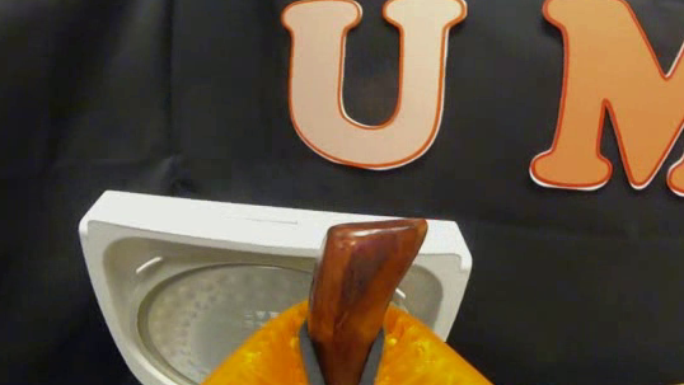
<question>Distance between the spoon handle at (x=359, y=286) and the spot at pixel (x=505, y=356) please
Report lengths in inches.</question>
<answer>around 25 in</answer>
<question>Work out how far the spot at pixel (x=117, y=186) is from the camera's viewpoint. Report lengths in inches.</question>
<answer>around 28 in</answer>
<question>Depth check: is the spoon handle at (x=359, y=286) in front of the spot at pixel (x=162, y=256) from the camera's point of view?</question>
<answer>yes</answer>
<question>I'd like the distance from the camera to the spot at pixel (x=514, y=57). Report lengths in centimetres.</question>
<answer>around 50 cm</answer>
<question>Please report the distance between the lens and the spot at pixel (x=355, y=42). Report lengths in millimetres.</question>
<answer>around 609 mm</answer>
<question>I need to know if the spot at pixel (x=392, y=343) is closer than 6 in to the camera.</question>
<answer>yes</answer>
